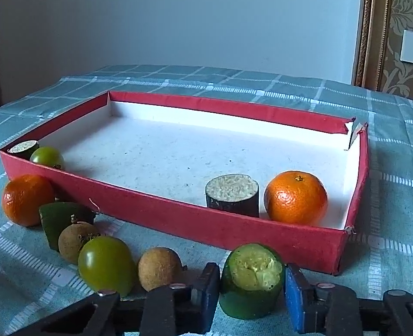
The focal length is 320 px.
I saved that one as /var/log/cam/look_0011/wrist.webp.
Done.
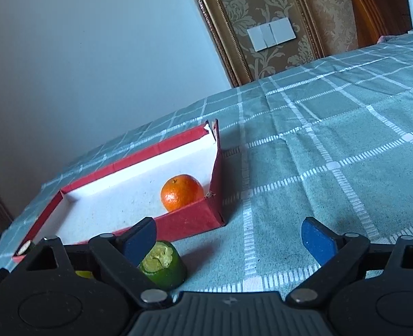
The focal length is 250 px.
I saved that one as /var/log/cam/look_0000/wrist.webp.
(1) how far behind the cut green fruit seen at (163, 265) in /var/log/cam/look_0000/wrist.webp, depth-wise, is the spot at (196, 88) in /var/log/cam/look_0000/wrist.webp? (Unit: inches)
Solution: 29.6 inches
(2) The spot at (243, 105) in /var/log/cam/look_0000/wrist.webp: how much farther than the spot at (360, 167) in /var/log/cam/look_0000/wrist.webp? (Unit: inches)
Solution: 11.6 inches
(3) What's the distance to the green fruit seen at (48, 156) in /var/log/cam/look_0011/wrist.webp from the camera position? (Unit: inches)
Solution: 10.4 inches
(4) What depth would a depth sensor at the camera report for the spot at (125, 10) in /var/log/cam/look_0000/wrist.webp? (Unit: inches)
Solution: 30.5 inches
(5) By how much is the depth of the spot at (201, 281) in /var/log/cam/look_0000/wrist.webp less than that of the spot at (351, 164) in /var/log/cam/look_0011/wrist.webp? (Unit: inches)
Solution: 3.9 inches
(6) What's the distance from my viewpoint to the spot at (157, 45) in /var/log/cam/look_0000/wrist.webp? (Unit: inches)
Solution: 33.2 inches
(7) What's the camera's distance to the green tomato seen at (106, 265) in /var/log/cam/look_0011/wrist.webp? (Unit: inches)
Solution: 6.2 inches
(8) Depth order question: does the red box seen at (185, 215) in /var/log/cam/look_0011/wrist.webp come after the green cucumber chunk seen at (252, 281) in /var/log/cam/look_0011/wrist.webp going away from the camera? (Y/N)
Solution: Y
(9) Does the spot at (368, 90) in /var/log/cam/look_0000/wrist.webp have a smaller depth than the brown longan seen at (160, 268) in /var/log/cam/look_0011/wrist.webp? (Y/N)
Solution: N
